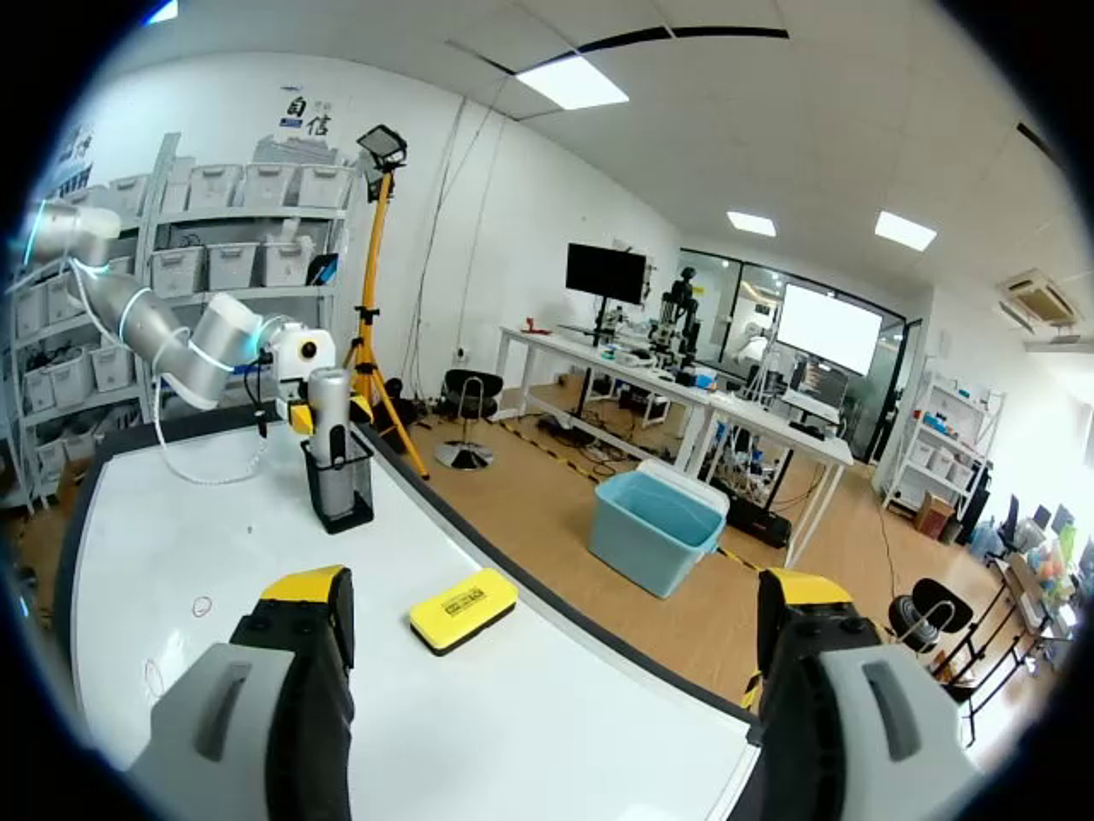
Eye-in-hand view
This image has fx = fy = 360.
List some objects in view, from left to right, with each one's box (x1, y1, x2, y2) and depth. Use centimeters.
1. white storage bin: [263, 243, 311, 287]; 130.7 cm
2. white storage bin: [299, 164, 350, 209]; 125.6 cm
3. yellow tripod: [344, 169, 429, 479]; 178.0 cm
4. yellow whiteboard eraser: [409, 568, 516, 655]; 27.8 cm
5. white long desk: [496, 327, 711, 475]; 216.7 cm
6. black computer monitor: [566, 243, 646, 304]; 235.3 cm
7. light blue plastic bin: [590, 472, 725, 599]; 132.6 cm
8. white long desk: [689, 393, 853, 566]; 125.6 cm
9. white display screen: [776, 284, 882, 375]; 143.7 cm

